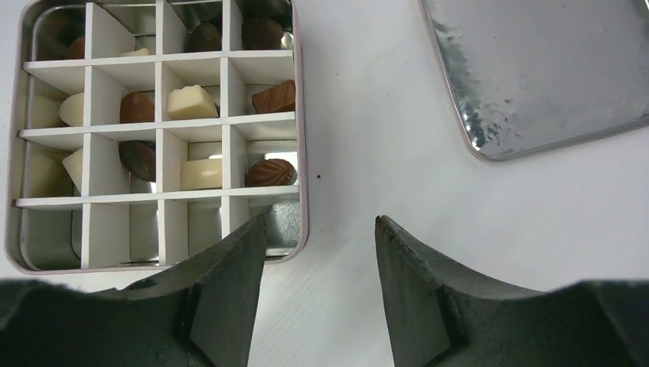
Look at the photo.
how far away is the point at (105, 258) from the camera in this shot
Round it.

22 cm

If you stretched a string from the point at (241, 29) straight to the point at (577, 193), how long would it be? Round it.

28 cm

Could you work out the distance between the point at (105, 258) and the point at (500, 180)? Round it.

29 cm

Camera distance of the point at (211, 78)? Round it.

24 cm

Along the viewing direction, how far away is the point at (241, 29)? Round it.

24 cm

